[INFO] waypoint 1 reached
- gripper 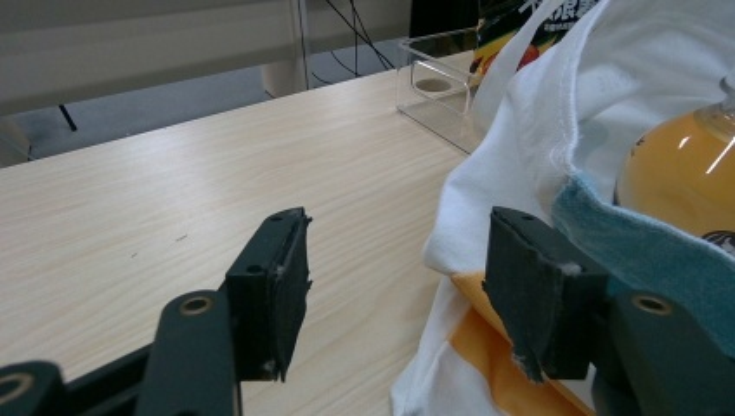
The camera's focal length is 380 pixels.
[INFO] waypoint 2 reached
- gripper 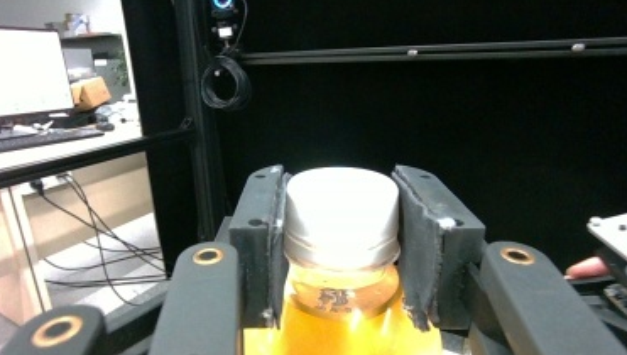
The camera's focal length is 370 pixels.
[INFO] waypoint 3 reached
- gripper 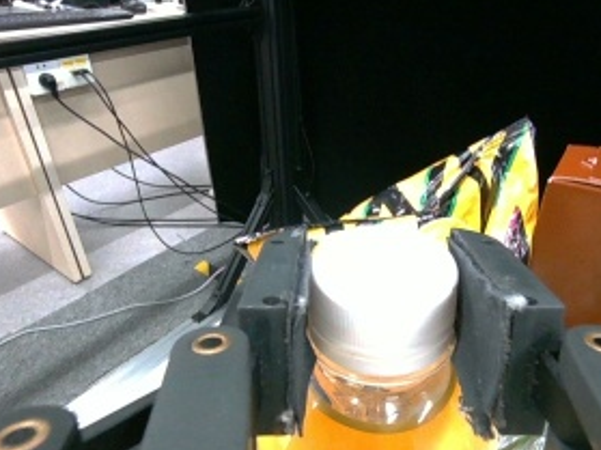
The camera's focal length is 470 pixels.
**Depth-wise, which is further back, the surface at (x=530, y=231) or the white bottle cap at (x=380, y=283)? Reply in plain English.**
Comparing how far the surface at (x=530, y=231) and the white bottle cap at (x=380, y=283) are from the camera, the farther is the surface at (x=530, y=231).

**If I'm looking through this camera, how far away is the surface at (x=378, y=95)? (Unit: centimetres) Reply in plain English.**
By my estimate, the surface at (x=378, y=95) is 115.7 cm from the camera.

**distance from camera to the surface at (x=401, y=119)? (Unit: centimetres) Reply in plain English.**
The depth of the surface at (x=401, y=119) is 114.5 cm.

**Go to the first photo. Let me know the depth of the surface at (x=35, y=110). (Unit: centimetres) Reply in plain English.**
The distance between the lens and the surface at (x=35, y=110) is 117.5 cm.

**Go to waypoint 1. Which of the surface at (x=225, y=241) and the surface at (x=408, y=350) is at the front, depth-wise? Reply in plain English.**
Of the surface at (x=408, y=350) and the surface at (x=225, y=241), the one nearer the lens is the surface at (x=408, y=350).

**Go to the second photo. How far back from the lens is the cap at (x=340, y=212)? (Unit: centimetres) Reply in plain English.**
The camera sees the cap at (x=340, y=212) at a depth of 7.7 cm.

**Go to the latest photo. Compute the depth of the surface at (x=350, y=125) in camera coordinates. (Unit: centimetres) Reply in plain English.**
The surface at (x=350, y=125) lies at roughly 125.2 cm from the camera.

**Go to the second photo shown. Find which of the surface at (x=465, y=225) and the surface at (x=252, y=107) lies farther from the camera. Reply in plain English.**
Checking the surface at (x=465, y=225) against the surface at (x=252, y=107), the farther from the camera turns out to be the surface at (x=252, y=107).

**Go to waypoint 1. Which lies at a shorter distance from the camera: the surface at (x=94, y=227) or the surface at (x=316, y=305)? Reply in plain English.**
Of the surface at (x=94, y=227) and the surface at (x=316, y=305), the lower depth value goes to the surface at (x=316, y=305).

